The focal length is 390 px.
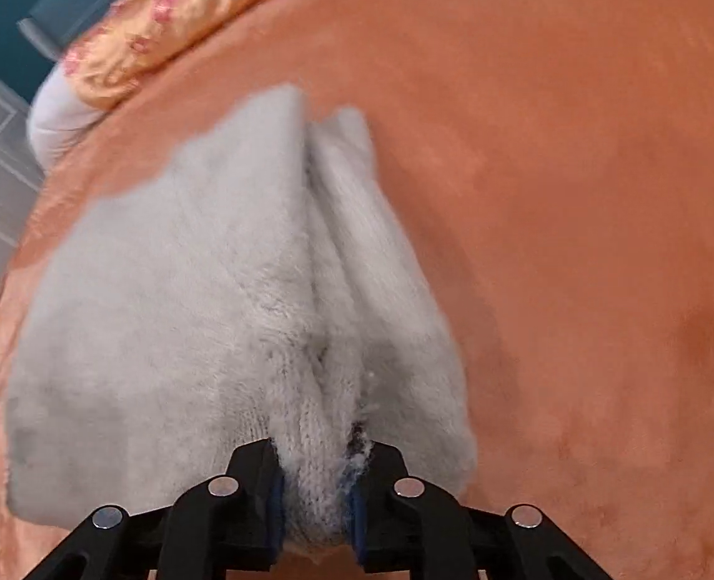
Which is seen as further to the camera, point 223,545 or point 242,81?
point 242,81

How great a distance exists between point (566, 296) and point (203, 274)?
14.7 centimetres

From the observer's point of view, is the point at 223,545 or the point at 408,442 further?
the point at 408,442

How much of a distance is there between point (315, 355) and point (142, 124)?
62.2 cm

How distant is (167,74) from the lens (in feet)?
2.130

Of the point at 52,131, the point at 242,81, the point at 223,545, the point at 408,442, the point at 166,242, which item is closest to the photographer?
the point at 223,545

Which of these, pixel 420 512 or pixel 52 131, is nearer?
pixel 420 512

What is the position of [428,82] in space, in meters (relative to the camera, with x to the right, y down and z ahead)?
(0.054, -0.148, 0.242)

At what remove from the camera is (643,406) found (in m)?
0.106

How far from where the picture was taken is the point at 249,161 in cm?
16.9

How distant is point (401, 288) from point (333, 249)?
0.094 ft

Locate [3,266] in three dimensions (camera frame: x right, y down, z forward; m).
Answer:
(-1.413, -0.123, 1.052)

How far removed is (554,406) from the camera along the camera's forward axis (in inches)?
4.80

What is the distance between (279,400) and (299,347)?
1.6cm

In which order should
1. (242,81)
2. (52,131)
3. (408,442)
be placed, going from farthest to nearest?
(52,131)
(242,81)
(408,442)

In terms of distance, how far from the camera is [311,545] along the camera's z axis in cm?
8.1

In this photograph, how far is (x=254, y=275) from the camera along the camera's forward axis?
127mm

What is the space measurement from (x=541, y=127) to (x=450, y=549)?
8.08 inches

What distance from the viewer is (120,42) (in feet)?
2.103

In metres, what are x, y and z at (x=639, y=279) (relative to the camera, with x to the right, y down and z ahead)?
(0.117, -0.006, 0.127)

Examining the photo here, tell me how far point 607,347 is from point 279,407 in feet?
0.392

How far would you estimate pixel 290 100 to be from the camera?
0.189 m

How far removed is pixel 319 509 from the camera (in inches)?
3.19
